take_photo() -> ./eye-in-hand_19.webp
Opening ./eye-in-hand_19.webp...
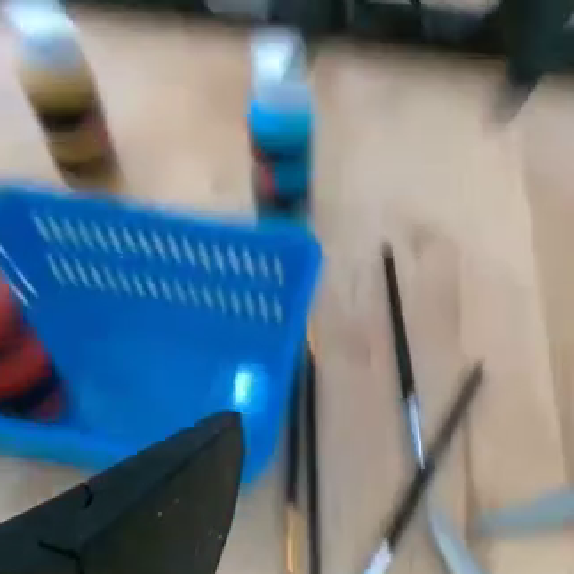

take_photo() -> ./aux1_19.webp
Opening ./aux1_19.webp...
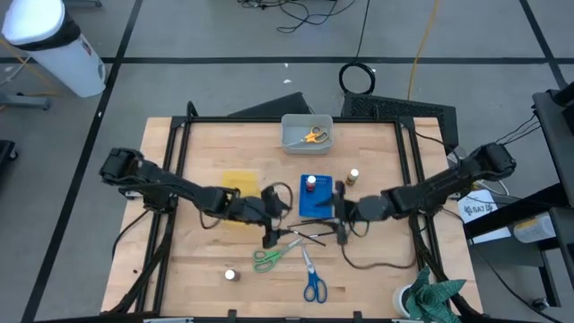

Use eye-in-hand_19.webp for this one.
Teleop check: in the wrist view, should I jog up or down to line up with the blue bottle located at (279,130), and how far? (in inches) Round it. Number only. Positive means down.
-2
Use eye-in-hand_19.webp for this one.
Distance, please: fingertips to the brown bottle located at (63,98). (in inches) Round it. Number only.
11
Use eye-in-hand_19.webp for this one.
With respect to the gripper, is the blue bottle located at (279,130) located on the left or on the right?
left
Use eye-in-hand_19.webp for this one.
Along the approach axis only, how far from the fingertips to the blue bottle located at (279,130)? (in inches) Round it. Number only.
8
